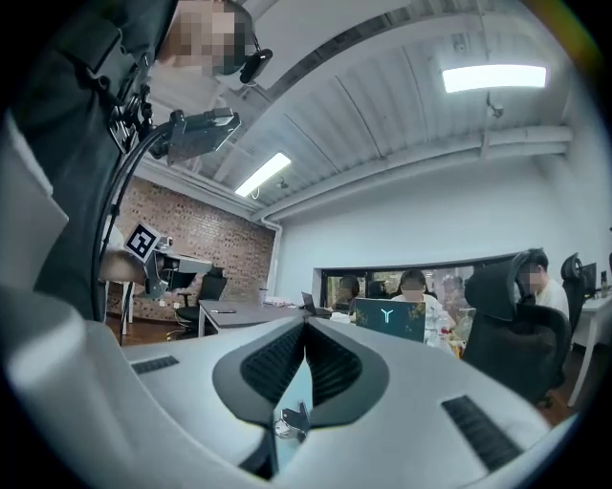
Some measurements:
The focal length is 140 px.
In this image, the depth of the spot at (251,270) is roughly 9.6 ft.
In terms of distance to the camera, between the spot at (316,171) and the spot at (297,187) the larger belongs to the spot at (297,187).
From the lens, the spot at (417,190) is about 5.6 ft away.
